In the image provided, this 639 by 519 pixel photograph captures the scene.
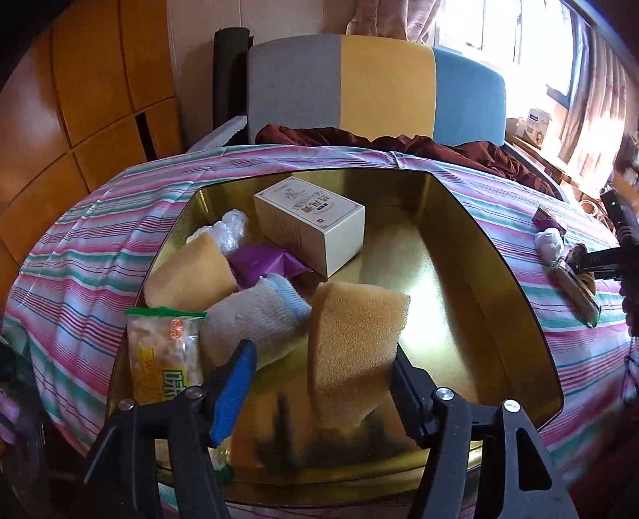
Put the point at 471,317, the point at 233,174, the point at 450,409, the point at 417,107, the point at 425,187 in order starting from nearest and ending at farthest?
the point at 450,409 < the point at 471,317 < the point at 425,187 < the point at 233,174 < the point at 417,107

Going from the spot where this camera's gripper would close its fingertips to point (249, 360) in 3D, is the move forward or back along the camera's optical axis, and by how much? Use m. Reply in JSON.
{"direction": "back", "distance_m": 0.024}

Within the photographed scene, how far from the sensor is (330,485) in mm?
106

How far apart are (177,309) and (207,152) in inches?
18.09

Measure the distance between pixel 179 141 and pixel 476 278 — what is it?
141.1 centimetres

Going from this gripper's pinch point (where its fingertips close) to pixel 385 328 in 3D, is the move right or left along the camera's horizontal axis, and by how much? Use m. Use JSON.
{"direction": "right", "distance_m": 0.029}

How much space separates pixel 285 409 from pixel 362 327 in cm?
8.6

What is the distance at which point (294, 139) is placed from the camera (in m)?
0.488

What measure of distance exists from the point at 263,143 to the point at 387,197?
35.7cm

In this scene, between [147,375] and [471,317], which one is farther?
[471,317]

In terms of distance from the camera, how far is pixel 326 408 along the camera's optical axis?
10.0 centimetres

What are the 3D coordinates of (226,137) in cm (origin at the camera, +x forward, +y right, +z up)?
(66.6, -30.1, 46.2)

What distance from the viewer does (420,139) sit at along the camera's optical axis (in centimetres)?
41.3

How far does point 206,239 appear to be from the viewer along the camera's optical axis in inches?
6.38

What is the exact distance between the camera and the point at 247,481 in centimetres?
10.7

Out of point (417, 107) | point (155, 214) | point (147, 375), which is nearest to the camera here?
point (147, 375)

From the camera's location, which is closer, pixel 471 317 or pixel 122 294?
pixel 471 317

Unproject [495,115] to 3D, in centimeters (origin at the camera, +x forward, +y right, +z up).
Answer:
(65.6, 75.3, 69.6)

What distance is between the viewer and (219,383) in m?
0.078

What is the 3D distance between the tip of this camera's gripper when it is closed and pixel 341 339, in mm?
35

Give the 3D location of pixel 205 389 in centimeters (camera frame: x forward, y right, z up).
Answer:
(7.4, -4.0, -3.9)

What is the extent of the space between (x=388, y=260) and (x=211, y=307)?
0.161m

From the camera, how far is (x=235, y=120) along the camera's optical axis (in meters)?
0.757

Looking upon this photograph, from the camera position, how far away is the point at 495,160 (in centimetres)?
50.7

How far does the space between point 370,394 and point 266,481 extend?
0.089 metres

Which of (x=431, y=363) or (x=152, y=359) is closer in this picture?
(x=152, y=359)

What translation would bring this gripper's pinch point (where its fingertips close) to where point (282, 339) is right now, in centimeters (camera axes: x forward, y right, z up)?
(0.4, -2.0, 0.1)
